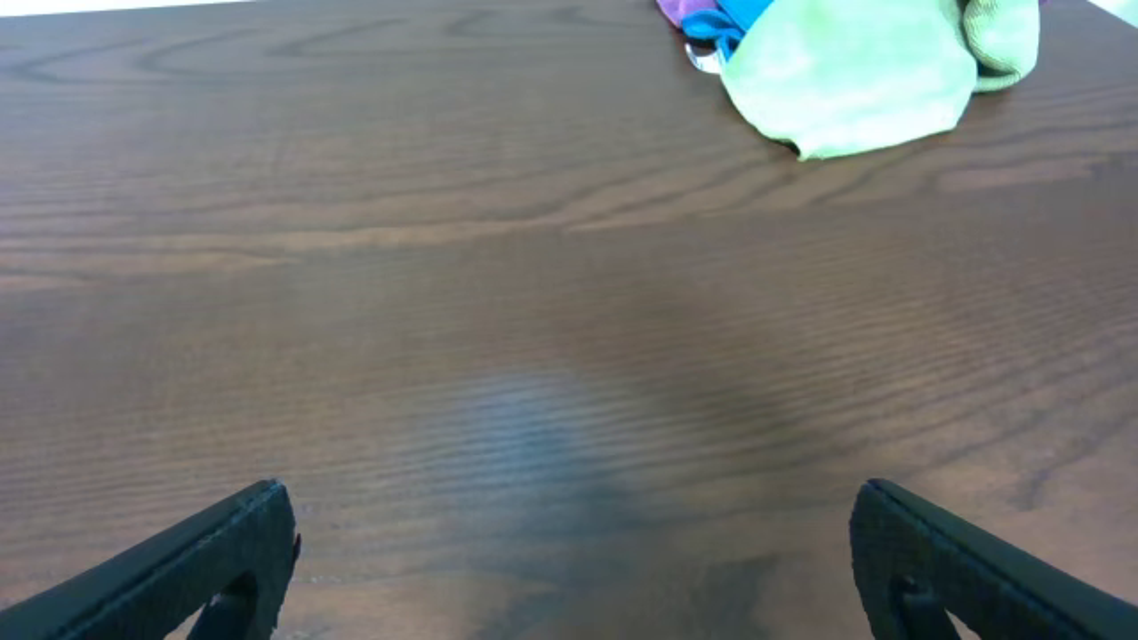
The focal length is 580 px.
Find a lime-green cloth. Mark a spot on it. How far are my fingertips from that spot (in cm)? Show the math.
Where the fingertips would meet: at (562, 529), depth ≈ 9.5 cm
Lime-green cloth: at (856, 73), depth ≈ 38.4 cm
Forward = object depth - fingertip depth = 38.4 - 9.5 = 28.9 cm
Right of the fingertips ≈ 19.6 cm
Down from the fingertips ≈ -19.8 cm
Straight-line distance = sqrt(forward^2 + right^2 + down^2) = sqrt(28.9^2 + 19.6^2 + (-19.8)^2) = 40.1 cm
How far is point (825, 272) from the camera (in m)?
0.295
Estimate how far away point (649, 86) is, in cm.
41.0
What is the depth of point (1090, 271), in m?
0.295
